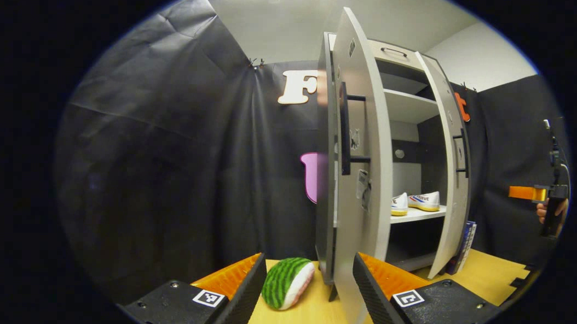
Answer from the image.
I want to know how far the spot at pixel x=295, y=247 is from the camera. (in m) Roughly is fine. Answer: roughly 0.87 m
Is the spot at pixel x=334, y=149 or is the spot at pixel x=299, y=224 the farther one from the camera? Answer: the spot at pixel x=299, y=224
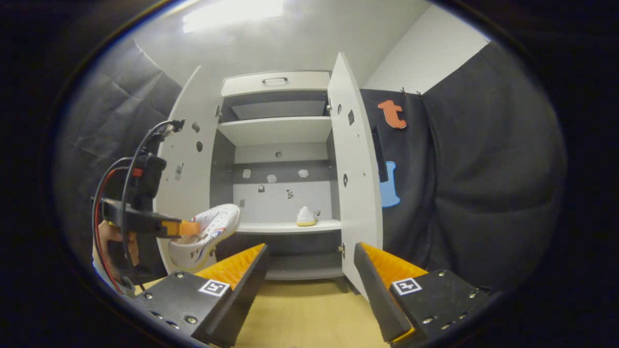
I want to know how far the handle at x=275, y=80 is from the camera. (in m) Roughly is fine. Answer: roughly 0.66 m
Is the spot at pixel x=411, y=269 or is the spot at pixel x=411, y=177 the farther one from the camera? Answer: the spot at pixel x=411, y=177
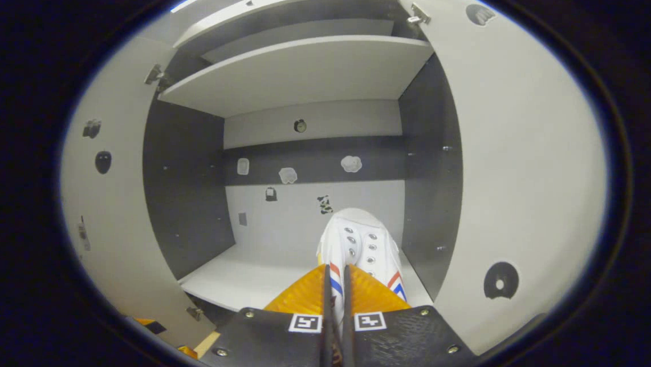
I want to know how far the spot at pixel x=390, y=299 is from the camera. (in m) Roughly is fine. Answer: roughly 0.08 m
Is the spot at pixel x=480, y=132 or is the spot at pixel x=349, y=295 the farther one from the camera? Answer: the spot at pixel x=480, y=132
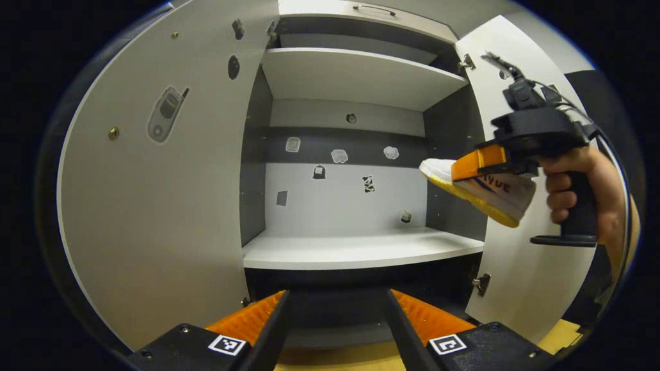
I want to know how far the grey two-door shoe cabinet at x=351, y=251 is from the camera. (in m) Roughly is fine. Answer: roughly 0.34 m
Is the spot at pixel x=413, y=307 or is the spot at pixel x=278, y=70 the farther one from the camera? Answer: the spot at pixel x=278, y=70
